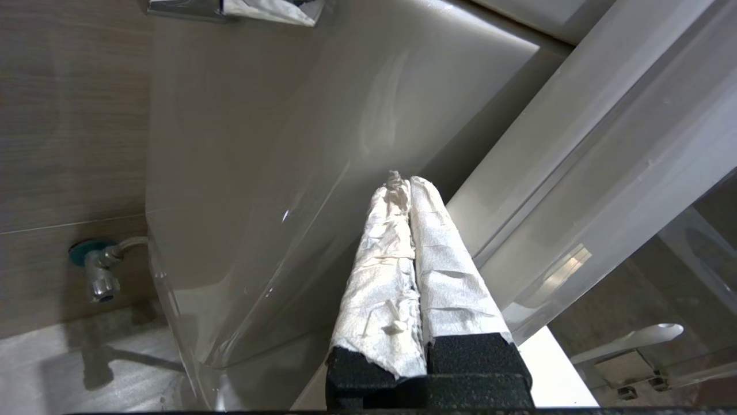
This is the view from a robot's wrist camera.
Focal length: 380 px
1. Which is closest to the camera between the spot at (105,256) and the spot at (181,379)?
the spot at (105,256)
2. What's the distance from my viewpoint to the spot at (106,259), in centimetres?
50.5cm
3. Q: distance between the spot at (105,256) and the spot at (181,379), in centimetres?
27.3cm
